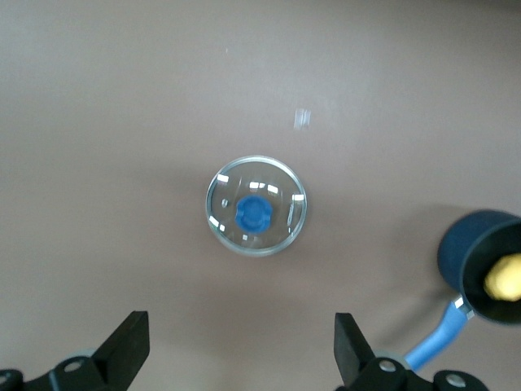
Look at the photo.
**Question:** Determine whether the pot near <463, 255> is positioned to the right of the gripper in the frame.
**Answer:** yep

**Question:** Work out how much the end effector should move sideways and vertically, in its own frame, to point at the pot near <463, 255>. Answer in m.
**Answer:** You'd move 0.307m to the right and 0.047m down.

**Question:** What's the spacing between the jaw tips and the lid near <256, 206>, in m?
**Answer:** Looks like 0.326m.

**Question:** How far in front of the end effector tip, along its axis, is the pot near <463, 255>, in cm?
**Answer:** 29.7cm or so.

